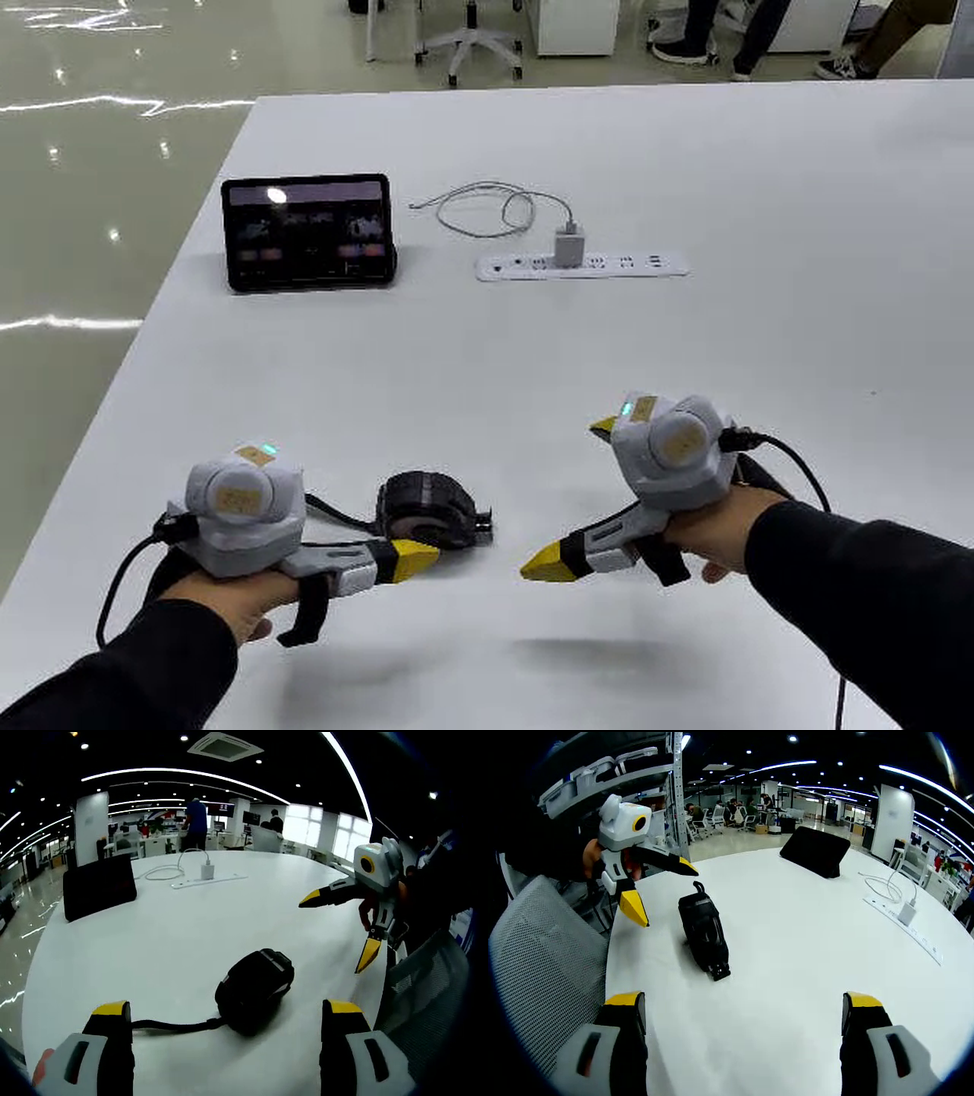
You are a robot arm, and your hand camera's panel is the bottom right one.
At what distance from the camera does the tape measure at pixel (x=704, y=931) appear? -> 18.7 cm
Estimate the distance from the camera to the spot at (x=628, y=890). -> 16.2 cm
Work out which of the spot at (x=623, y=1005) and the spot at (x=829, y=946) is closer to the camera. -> The spot at (x=623, y=1005)
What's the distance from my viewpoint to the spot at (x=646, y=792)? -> 133.8 cm
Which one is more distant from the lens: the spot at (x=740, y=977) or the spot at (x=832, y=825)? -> The spot at (x=832, y=825)
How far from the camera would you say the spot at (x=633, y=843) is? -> 21.3 cm
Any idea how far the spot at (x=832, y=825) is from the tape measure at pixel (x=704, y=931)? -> 676.9 cm
